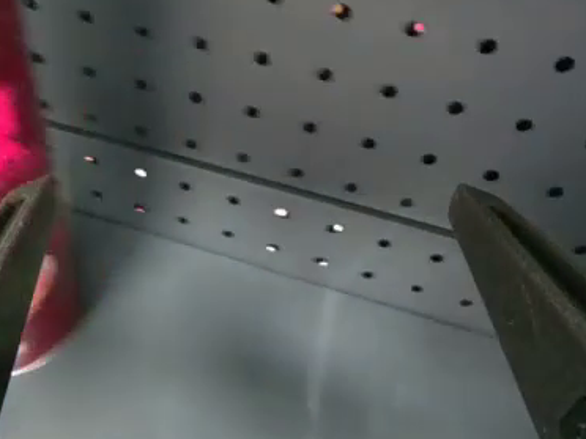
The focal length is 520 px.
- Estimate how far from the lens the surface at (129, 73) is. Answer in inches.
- 8.8in
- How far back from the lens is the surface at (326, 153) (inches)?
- 9.0in
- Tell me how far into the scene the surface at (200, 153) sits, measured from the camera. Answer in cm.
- 24.5cm
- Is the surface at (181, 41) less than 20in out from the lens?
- yes
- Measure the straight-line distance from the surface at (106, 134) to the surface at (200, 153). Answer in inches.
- 2.0in
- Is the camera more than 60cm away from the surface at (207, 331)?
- no
